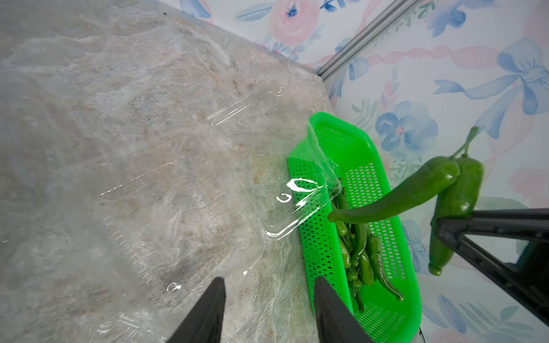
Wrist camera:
Question: Let me know the depth of point (x=197, y=94).
Options: 31 cm | 15 cm | 64 cm | 7 cm
Answer: 31 cm

Question: Point (x=339, y=291) — depth?
Options: 13 cm | 97 cm | 50 cm | 26 cm
Answer: 26 cm

Question: Estimate the distance from the camera to point (x=109, y=240).
Options: 5 cm | 10 cm | 19 cm | 37 cm
Answer: 19 cm

Question: Is point (x=431, y=13) out past 34 cm from the camera?
Options: Yes | No
Answer: Yes

Question: For this image, determine the depth of point (x=339, y=285).
Options: 25 cm | 37 cm | 17 cm | 12 cm
Answer: 25 cm

Question: Checking: how far is point (x=188, y=87) from my camera right now?
Options: 21 cm | 30 cm
Answer: 30 cm

Question: I'd like the distance from the camera to point (x=301, y=228).
Options: 35 cm | 152 cm | 73 cm
Answer: 35 cm

